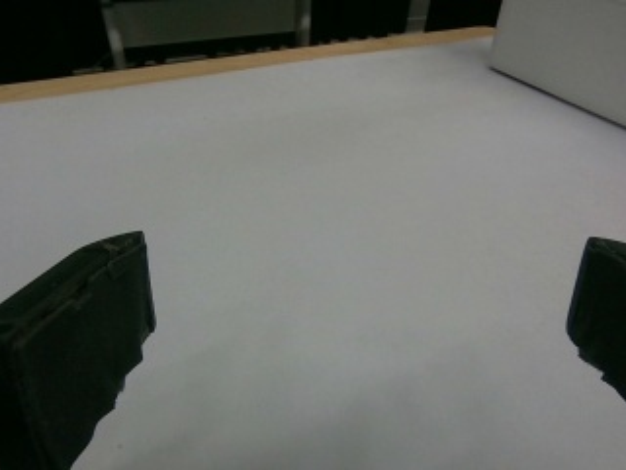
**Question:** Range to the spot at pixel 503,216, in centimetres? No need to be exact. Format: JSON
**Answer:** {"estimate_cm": 26}

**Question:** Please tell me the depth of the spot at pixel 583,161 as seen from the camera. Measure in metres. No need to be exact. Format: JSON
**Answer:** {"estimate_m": 0.32}

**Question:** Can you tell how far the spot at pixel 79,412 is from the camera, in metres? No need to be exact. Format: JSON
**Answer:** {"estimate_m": 0.07}

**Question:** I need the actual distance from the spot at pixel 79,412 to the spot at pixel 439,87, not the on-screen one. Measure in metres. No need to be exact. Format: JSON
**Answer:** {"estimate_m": 0.42}

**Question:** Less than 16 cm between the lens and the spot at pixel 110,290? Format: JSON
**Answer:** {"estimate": true}

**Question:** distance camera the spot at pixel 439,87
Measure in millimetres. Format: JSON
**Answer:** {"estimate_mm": 417}

